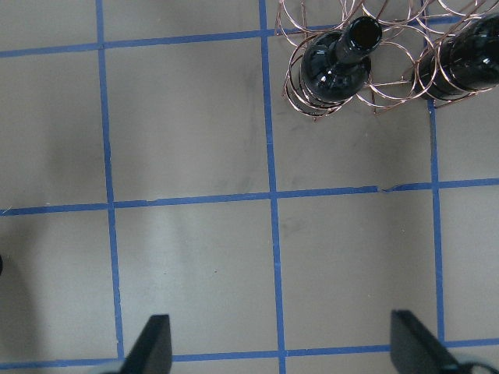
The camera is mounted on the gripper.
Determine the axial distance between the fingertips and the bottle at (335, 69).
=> 204 mm
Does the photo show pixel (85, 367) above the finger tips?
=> no
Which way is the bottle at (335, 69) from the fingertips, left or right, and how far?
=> 69 mm right
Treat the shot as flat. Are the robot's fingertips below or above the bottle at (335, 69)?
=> below
